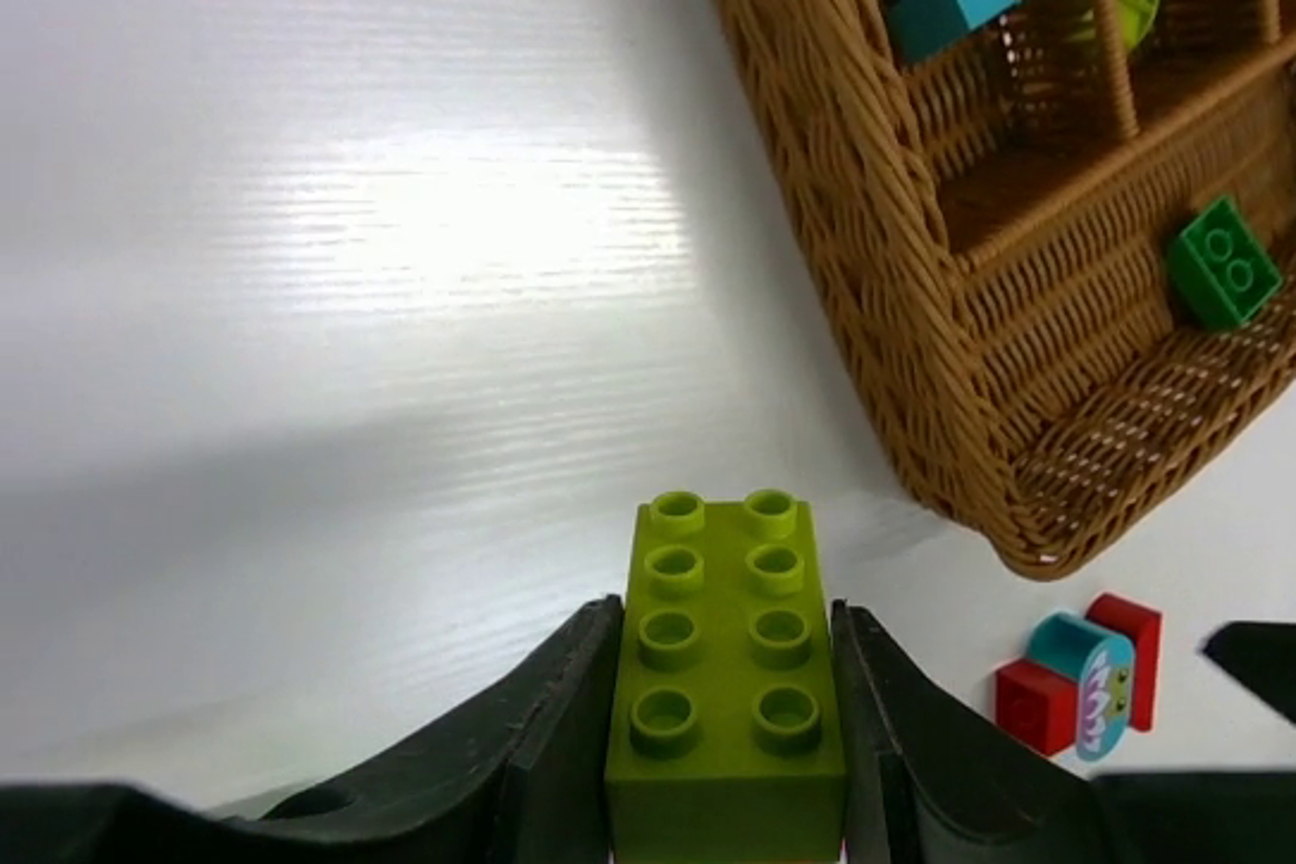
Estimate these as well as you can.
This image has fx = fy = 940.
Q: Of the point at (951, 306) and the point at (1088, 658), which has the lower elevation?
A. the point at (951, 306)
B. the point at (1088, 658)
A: B
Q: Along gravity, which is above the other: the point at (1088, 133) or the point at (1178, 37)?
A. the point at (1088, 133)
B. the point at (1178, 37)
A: A
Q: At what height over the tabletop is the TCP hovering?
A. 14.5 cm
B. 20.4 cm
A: A
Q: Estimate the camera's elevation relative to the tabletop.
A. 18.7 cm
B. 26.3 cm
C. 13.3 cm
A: B
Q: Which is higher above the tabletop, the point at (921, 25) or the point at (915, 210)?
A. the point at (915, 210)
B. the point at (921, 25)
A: A
